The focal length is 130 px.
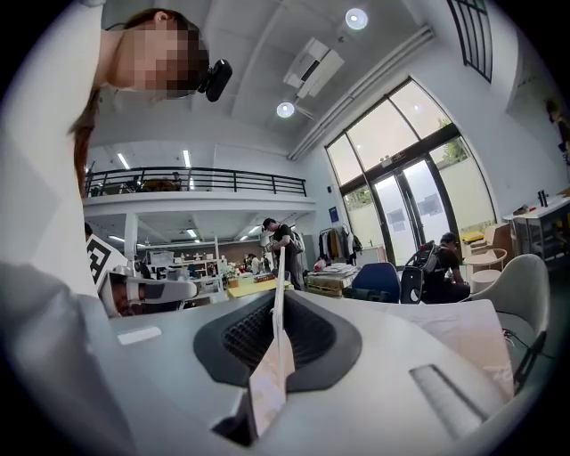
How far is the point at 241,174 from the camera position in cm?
406.1

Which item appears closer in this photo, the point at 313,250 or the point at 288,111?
the point at 288,111

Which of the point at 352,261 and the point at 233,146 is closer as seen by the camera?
the point at 352,261

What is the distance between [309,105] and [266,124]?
1.82 meters

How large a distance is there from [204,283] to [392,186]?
16.797ft

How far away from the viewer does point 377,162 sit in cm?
300.2

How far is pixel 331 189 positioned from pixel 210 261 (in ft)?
13.14

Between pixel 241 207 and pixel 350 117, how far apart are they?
421.2 centimetres

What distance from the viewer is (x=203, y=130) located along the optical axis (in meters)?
3.84

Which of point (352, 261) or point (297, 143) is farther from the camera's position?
point (297, 143)

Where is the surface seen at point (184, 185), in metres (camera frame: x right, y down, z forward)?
(-2.718, -1.100, 3.094)

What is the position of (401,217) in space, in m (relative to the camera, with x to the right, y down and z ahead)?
(2.815, -0.201, 2.652)

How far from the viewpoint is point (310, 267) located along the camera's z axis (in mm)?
4580

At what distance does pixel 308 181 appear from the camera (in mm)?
5012

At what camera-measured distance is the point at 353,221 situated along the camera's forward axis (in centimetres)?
384.9

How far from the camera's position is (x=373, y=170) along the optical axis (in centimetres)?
307.0

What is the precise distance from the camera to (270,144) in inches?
191.21
